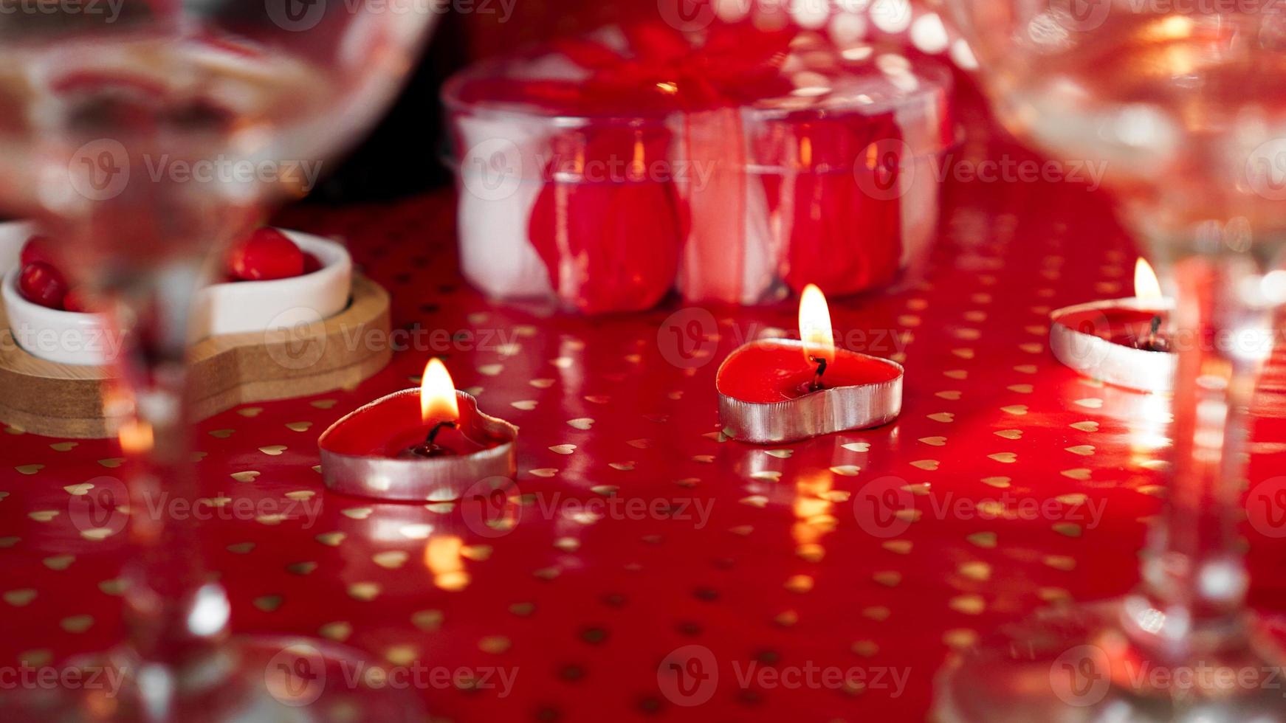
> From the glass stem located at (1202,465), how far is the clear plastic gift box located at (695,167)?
20.6 cm
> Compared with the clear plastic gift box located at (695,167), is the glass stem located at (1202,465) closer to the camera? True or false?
True
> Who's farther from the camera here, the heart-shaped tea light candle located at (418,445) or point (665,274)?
Point (665,274) lies farther out.
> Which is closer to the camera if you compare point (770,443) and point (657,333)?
Point (770,443), by the look of it.
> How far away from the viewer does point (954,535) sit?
The camera is 39.8 cm from point (954,535).
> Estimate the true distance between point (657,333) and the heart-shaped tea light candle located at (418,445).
That's roughly 10.3 cm.
